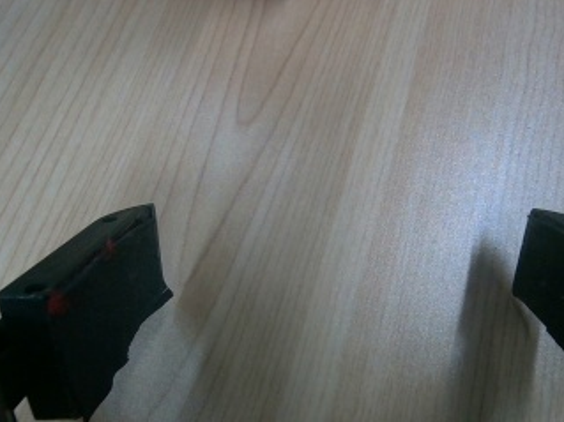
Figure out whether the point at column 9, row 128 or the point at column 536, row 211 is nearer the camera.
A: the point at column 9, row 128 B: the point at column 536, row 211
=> B
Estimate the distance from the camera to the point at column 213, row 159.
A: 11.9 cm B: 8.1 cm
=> A
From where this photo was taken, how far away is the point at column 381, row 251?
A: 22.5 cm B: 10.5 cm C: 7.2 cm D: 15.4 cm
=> B
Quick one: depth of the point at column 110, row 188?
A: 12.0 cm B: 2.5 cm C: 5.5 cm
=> A
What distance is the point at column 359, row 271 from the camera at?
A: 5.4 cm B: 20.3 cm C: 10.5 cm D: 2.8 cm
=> C
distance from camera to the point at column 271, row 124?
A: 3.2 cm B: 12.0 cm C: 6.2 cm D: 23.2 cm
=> B
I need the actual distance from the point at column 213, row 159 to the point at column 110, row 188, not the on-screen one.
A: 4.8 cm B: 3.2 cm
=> B
